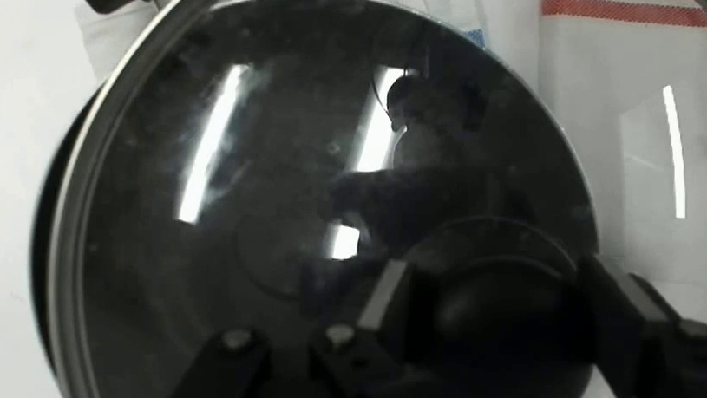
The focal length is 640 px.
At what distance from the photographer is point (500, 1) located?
365mm

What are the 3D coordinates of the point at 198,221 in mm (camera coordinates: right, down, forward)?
(-51, 8, 212)

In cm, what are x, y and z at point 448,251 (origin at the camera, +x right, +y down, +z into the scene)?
(2.6, 1.4, 17.0)

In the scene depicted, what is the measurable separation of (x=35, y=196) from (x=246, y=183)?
234mm

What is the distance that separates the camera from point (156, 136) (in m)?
0.207

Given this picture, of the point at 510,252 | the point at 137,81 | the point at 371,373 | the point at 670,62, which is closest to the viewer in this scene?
the point at 371,373

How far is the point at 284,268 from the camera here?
21.1cm

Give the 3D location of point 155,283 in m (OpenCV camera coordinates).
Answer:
(-0.065, 0.028, 0.211)

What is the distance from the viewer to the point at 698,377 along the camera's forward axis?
9.8 centimetres

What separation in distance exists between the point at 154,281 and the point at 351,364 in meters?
0.120

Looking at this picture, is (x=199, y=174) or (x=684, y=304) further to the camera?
(x=684, y=304)

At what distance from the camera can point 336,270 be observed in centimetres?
21.0

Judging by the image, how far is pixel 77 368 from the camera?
0.202 m

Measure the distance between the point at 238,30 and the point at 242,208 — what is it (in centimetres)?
5.7

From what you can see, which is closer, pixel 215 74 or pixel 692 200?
pixel 215 74

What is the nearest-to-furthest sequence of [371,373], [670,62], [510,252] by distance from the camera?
1. [371,373]
2. [510,252]
3. [670,62]

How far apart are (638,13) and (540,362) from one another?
0.278m

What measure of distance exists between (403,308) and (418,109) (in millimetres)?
87

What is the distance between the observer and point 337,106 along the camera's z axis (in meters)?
0.215

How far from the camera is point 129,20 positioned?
1.185 feet

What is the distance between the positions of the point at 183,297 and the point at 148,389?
3.3 cm

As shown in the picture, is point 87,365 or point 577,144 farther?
point 577,144

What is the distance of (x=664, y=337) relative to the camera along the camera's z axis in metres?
0.121
